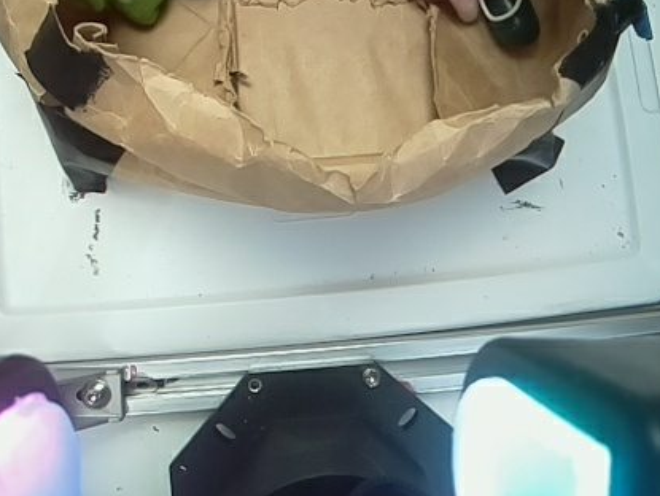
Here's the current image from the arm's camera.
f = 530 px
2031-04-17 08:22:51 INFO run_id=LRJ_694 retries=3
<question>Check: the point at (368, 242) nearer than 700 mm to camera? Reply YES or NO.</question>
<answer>YES</answer>
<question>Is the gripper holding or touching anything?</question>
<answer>No, nothing can be seen held or touched by the gripper.</answer>
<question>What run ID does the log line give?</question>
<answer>The run ID is LRJ_694.</answer>
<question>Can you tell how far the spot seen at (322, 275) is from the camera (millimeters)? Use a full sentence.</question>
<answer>From the lens, the spot seen at (322, 275) is about 291 mm away.</answer>
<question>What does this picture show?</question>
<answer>It shows a brown paper bag, open at the top with a few items inside, taped to a white surface in front of some robot hardware.</answer>
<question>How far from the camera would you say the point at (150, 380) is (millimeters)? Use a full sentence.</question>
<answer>The depth of the point at (150, 380) is 281 mm.</answer>
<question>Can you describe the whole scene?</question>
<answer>A crumpled brown paper bag sits open on a white surface with black tape at its sides, and something green, something pinkish and a dark object with a pale loop are partly visible inside it. Below it a metal rail runs across the view. At the bottom edge are a black plate with screws and two glowing parts, one pinkish-purple and one bluish-white.</answer>
